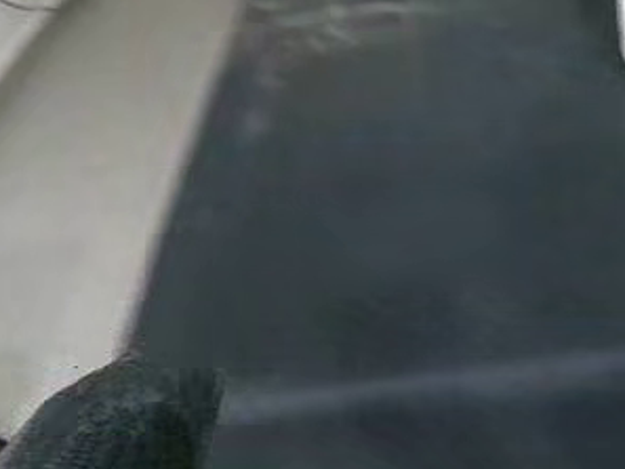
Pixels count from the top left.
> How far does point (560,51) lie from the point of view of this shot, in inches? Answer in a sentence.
Point (560,51) appears at a camera distance of 11.4 inches.
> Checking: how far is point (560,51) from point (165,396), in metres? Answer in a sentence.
Point (560,51) and point (165,396) sit about 0.237 metres from each other.
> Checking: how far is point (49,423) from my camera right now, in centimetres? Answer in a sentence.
Looking through the camera, point (49,423) is about 8.1 centimetres away.
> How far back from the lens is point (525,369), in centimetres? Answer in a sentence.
In this image, the depth of point (525,369) is roughly 19.4 centimetres.
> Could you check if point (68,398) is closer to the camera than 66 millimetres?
No
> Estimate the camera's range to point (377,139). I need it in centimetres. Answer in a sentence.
The z-distance from the camera to point (377,139) is 28.0 centimetres.
